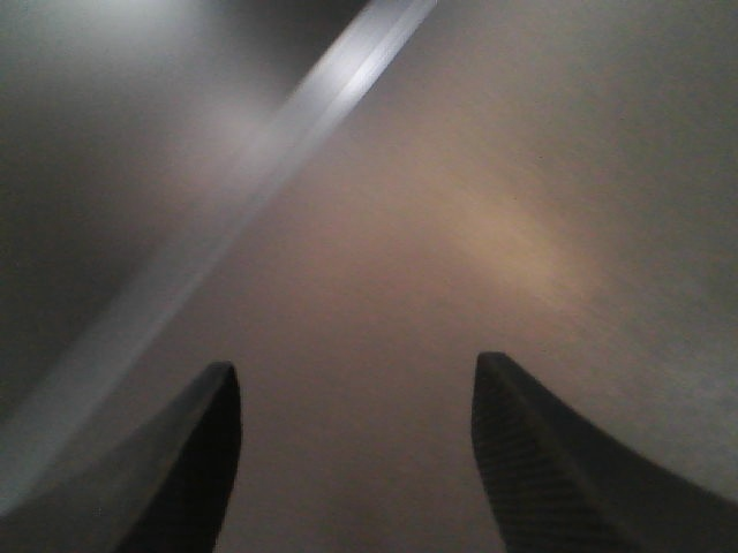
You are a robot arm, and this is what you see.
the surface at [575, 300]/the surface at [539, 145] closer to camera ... the surface at [575, 300]
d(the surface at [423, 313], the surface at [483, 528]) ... 0.102m
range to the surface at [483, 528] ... 0.248m
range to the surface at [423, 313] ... 0.296m
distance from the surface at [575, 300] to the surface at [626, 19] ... 0.185m
